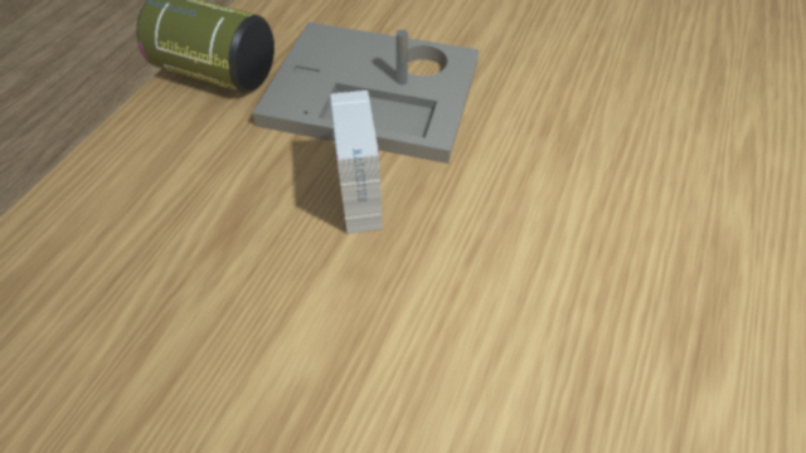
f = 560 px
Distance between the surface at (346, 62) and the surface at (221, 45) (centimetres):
12.2
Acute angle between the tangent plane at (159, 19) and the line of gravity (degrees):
56
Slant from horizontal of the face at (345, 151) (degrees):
2
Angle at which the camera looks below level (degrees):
54
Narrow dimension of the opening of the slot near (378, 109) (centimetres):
5.0
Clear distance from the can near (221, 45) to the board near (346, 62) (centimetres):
1.2
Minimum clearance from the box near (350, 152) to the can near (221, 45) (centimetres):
12.9
